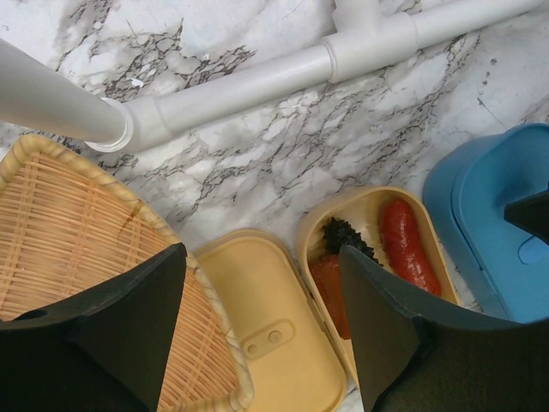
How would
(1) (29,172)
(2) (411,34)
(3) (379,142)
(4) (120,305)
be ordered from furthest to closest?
(3) (379,142)
(2) (411,34)
(1) (29,172)
(4) (120,305)

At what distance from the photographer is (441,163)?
11.23 inches

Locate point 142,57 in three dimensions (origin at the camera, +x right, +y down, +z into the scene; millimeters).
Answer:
(-101, -114, 250)

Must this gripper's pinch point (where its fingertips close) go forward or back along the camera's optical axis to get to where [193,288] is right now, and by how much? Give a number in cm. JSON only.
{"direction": "forward", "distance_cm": 9.0}

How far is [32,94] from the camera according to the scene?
0.371ft

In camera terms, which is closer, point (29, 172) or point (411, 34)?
point (29, 172)

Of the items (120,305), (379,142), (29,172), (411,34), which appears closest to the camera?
(120,305)

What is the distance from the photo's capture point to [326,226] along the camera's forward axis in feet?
0.897

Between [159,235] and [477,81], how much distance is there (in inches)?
11.56

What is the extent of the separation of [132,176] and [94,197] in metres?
0.035

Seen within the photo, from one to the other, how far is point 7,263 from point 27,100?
187 millimetres

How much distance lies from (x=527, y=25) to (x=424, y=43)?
11.7cm

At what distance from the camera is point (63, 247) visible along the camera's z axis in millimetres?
248

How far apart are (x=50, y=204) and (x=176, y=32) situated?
0.512ft

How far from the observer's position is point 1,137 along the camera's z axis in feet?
0.797

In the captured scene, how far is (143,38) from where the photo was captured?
0.817 feet

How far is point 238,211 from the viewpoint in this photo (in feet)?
0.899

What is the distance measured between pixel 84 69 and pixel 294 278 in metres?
0.227

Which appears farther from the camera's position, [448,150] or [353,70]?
[448,150]

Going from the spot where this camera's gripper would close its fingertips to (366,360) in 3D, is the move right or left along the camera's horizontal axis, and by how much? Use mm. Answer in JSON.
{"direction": "right", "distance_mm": 35}

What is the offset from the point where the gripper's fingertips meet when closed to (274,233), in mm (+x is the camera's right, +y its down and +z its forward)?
(5, 0, 132)

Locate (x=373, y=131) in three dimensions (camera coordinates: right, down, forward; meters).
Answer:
(0.081, -0.066, 0.282)

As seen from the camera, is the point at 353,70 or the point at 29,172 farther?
the point at 353,70

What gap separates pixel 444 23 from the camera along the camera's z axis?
252 mm

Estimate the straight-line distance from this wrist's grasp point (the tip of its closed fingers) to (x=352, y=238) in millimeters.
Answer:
131

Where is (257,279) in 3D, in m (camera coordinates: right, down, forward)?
(-0.016, 0.056, 0.274)

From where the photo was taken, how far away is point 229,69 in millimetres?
260
